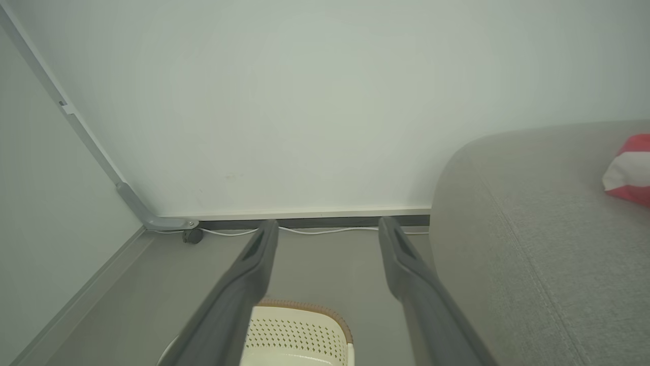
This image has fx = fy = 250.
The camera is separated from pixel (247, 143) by 0.68 meters.
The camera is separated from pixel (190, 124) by 0.67 meters.
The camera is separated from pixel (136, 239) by 0.86 meters.
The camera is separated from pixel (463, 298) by 0.33 meters.
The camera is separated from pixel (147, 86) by 0.62 meters.
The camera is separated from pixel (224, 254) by 0.80 meters.
